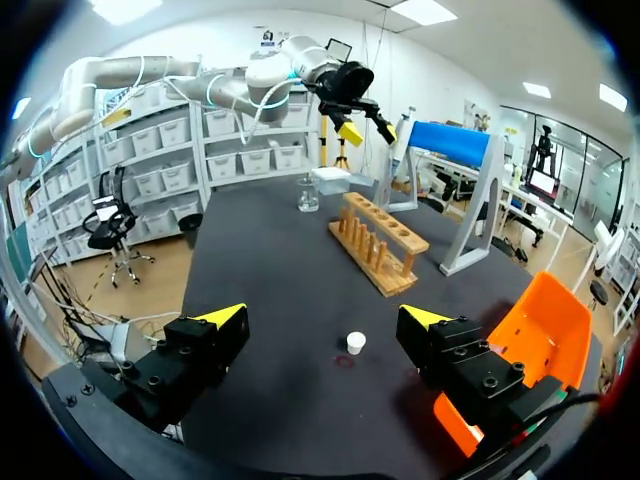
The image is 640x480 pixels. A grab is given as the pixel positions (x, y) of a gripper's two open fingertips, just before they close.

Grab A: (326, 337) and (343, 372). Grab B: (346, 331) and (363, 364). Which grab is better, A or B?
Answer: B

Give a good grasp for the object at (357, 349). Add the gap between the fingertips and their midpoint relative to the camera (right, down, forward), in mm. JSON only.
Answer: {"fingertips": [[338, 344], [371, 350]], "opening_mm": 43, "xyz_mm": [38, 141, 232]}

